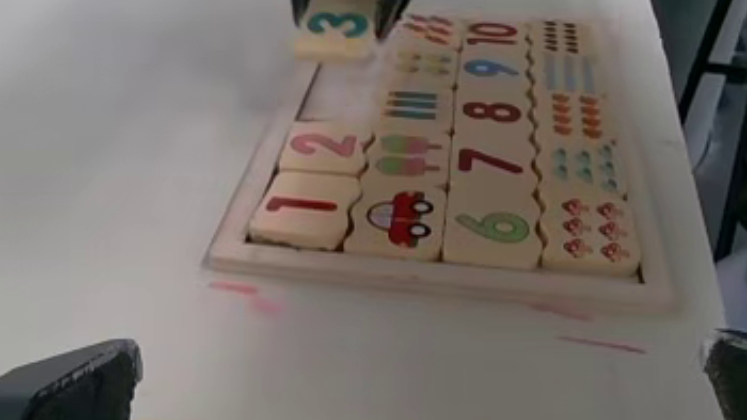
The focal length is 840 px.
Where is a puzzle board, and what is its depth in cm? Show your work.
Pixel: (462, 160)
Endpoints: (261, 141), (640, 168)
Apparent span = sqrt((640 - 261)^2 + (168 - 141)^2) = 380 px
Physical span ≈ 12.7 cm
Distance from the camera = focal length * physical span / apparent span = 840 * 12.7 / 380 = 28.1 cm
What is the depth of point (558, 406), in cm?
19.9
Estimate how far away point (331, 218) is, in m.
0.247
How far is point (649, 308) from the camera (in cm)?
22.2
